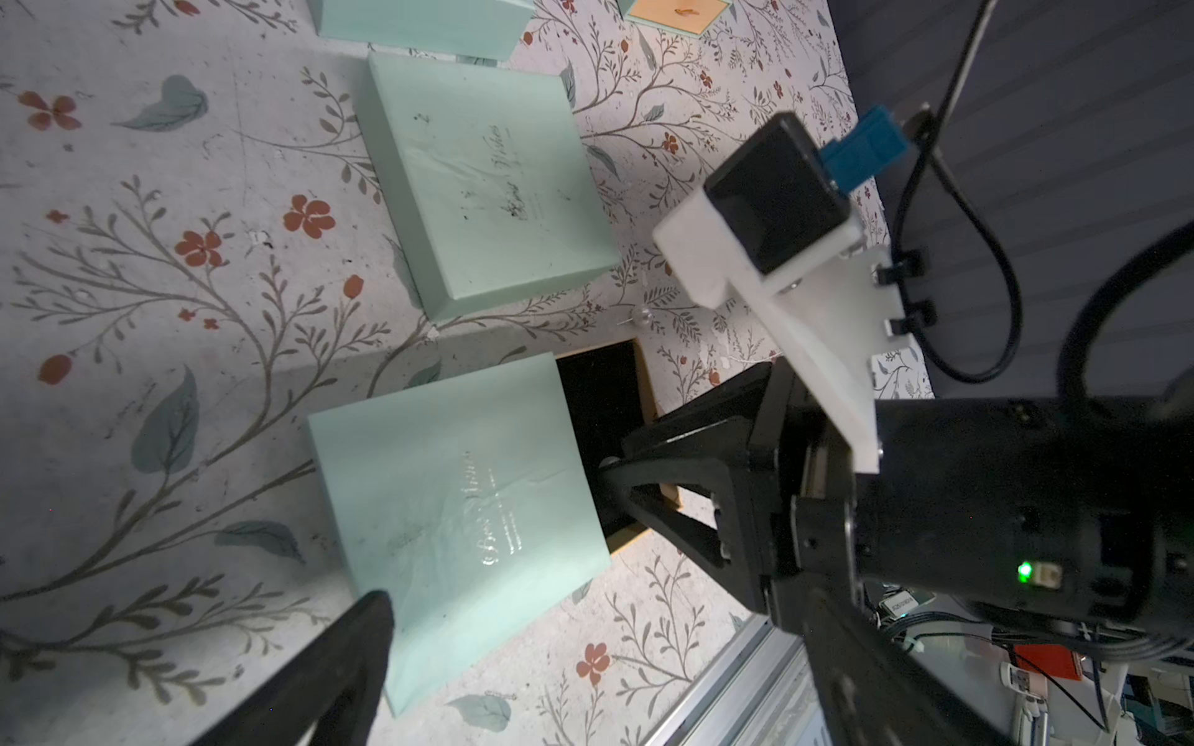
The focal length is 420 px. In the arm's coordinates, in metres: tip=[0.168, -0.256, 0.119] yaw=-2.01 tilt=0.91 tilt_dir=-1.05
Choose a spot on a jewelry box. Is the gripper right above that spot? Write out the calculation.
Jewelry box: at (453, 516)
Going straight down, the gripper lands at: (486, 566)
Offset right in the image ≈ -0.013 m
Offset up in the image ≈ 0.016 m
Image right, in the arm's axes = (cos(yaw), sin(yaw)) = (cos(-2.01), sin(-2.01)) = (-0.425, -0.905)
Image up, in the arm's axes = (-sin(yaw), cos(yaw)) = (0.905, -0.425)
Move = offset right × image right + offset up × image up = -0.013 × (-0.425, -0.905) + 0.016 × (0.905, -0.425) = (0.020, 0.005) m
Goal = tip + move = (0.168, -0.256) + (0.020, 0.005) = (0.188, -0.251) m
Distance to move = √(0.020² + 0.005²) = 0.021 m
Lined up (within 0.02 m)? 0.021 ≥ 0.02, so no
